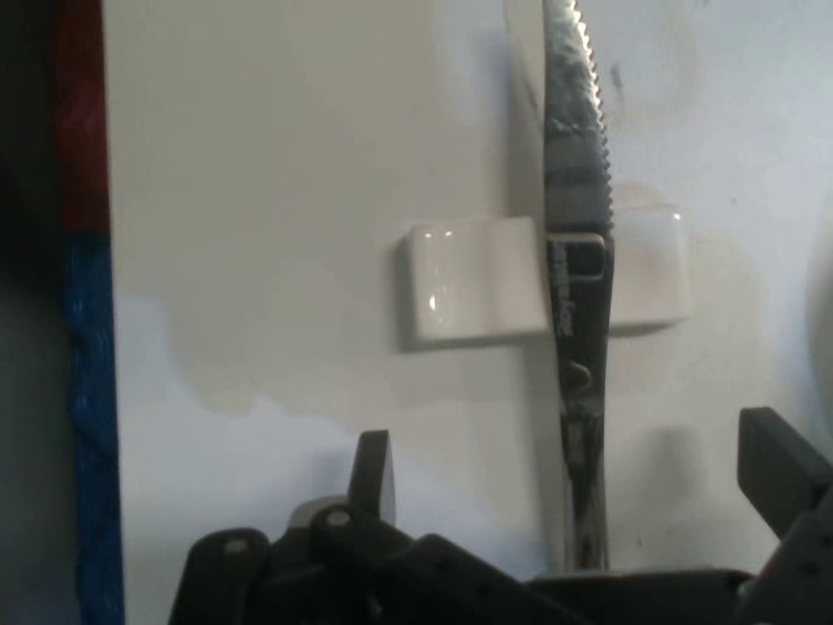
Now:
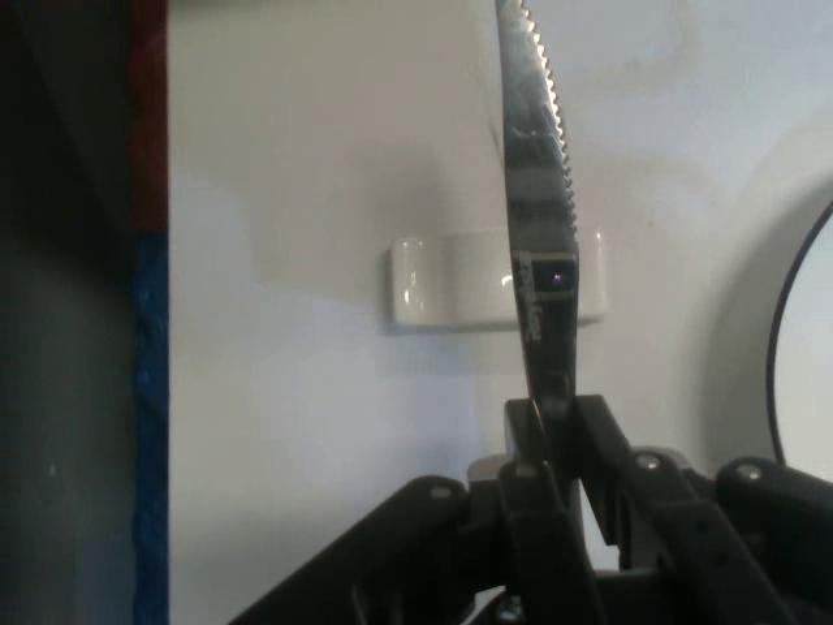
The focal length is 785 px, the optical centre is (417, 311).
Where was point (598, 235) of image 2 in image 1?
[676, 215]
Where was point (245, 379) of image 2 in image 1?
[222, 413]
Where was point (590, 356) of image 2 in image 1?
[664, 366]
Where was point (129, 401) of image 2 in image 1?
[65, 430]
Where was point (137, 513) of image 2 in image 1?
[80, 560]
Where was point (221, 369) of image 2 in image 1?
[191, 400]
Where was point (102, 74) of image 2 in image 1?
[19, 47]
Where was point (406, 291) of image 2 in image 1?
[431, 292]
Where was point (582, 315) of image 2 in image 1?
[660, 316]
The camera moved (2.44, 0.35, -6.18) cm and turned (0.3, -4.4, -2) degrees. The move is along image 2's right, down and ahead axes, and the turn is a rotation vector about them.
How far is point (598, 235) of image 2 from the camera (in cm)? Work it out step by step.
In image 1: (676, 215)
Lens distortion: small
With the camera's turn undone = (676, 215) rotated by (-0.3, 4.4, 2) degrees = (748, 227)
Parallax in x = 748 - 598 = 150 px
Pixels from centre = 748 - 417 = 331 px
Depth = (focal length · move right - pixels from centre · move ahead) / parallax = (785 · 2.44 - 331 · (-6.18)) / 150 = (1915.4 - (-2045.58)) / 150 = 3960.98 / 150 = 26.4 cm
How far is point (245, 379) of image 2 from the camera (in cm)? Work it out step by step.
In image 1: (222, 413)
Lens distortion: small
With the camera's turn undone = (222, 413) rotated by (-0.3, 4.4, 2) degrees = (281, 410)
Parallax in x = 281 - 245 = 36 px
Pixels from centre = 281 - 417 = -136 px
Depth = (focal length · move right - pixels from centre · move ahead) / parallax = (785 · 2.44 - (-136) · (-6.18)) / 36 = (1915.4 - 840.48) / 36 = 1074.92 / 36 = 29.9 cm
